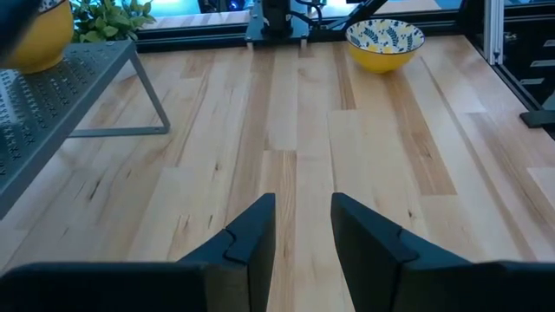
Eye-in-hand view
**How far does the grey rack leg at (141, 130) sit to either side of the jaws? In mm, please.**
left 219 millimetres

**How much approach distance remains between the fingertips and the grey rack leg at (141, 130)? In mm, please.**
313 millimetres

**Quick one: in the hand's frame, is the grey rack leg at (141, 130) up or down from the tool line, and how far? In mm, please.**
down 48 millimetres

